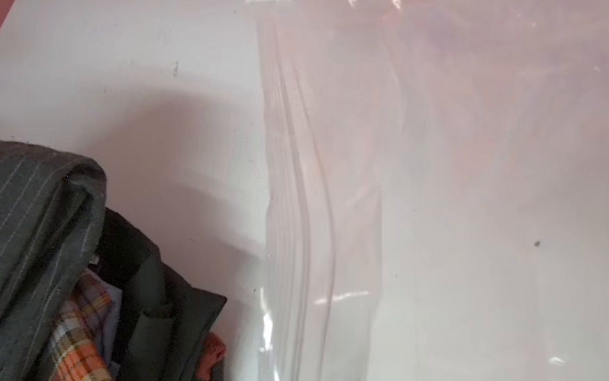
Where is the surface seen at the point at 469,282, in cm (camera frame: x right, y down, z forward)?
(10.6, 5.6, 29.6)

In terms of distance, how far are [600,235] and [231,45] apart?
1.095ft

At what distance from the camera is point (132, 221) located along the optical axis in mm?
414

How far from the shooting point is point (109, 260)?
0.335 m

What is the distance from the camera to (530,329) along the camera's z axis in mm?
275

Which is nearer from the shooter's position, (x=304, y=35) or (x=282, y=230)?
(x=282, y=230)

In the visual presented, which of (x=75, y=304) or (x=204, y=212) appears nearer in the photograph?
(x=75, y=304)

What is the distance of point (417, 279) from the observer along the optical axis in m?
0.309

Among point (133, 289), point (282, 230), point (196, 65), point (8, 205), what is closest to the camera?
point (8, 205)

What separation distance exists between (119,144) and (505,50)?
346mm

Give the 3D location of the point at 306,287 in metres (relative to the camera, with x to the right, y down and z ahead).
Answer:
(0.001, 0.066, 0.334)

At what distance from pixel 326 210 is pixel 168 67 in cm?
22.5

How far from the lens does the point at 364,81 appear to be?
37.8 cm

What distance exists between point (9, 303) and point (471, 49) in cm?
34.8

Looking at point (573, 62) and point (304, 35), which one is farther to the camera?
point (304, 35)

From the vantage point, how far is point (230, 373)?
0.332 metres

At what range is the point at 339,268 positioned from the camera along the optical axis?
331 mm

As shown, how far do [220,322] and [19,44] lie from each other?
0.438 meters

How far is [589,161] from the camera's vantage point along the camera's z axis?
297 mm

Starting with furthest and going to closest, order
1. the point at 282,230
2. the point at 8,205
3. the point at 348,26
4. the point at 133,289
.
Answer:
the point at 348,26 → the point at 282,230 → the point at 133,289 → the point at 8,205

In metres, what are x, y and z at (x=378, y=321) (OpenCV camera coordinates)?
(0.049, 0.082, 0.308)

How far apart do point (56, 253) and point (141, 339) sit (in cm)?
7.0

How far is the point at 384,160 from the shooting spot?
1.141 ft
